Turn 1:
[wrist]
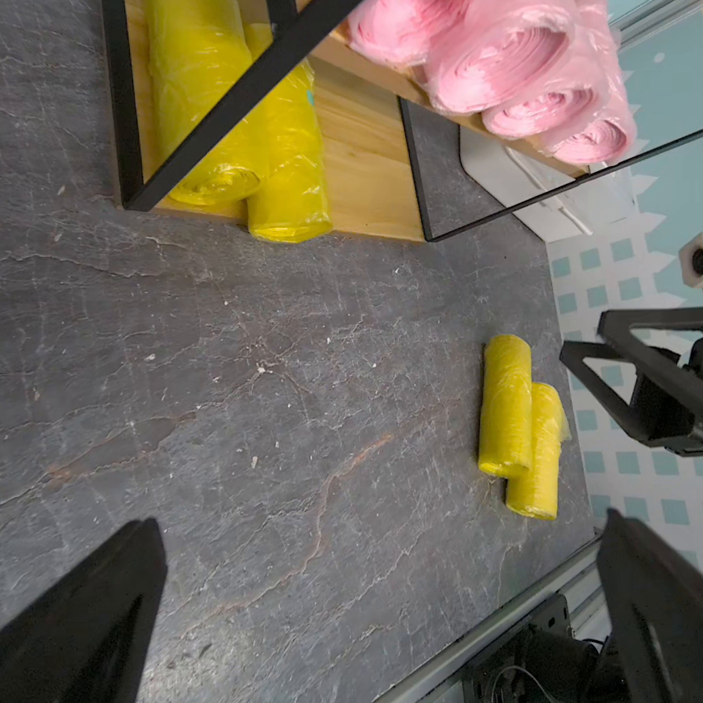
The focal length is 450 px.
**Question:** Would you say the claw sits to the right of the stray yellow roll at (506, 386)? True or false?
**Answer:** false

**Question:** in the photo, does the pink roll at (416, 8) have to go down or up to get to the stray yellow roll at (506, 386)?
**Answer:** down

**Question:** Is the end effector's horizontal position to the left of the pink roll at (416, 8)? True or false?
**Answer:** true

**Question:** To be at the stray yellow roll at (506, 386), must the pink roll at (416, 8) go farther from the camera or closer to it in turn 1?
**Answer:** farther

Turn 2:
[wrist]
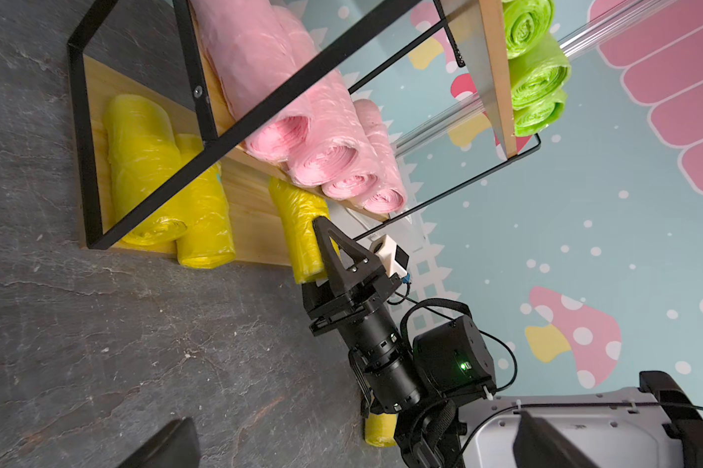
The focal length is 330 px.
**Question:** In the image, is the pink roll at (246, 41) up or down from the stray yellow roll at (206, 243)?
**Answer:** up

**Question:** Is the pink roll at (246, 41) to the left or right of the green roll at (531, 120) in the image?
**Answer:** left

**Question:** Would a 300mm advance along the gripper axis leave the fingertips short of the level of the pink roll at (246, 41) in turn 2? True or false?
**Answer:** false

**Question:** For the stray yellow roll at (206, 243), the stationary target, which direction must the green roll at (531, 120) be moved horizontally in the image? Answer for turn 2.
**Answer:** left

